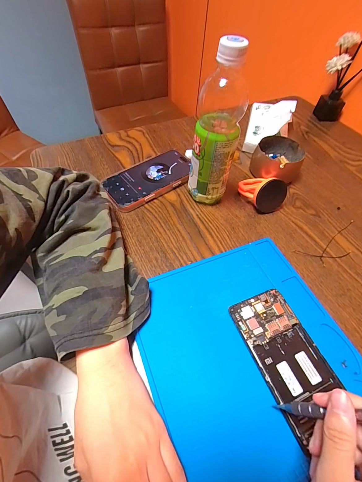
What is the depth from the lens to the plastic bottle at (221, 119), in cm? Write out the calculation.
Edge pixels: (239, 35), (198, 202)
Real size across the view ≈ 23.8 cm
Size in pixels = √((239 - 198)² + (202 - 35)²) = 172 px
Focal length ≈ 230 px
Distance from the camera = focal length · real size / size in pixels = 230 · 23.8 / 172 = 31.8 cm
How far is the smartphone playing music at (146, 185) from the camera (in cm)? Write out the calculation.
Edge pixels: (110, 198), (189, 161)
Real size across the view ≈ 15.4 cm
Size in pixels = √((189 - 110)² + (198 - 161)²) = 87 px
Distance from the camera = focal length · real size / size in pixels = 230 · 15.4 / 87 = 40.7 cm
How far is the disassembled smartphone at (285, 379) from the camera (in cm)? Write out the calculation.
Edge pixels: (228, 308), (308, 454)
Real size across the view ≈ 18.4 cm
Size in pixels = √((308 - 228)² + (454 - 308)²) = 166 px
Distance from the camera = focal length · real size / size in pixels = 230 · 18.4 / 166 = 25.5 cm
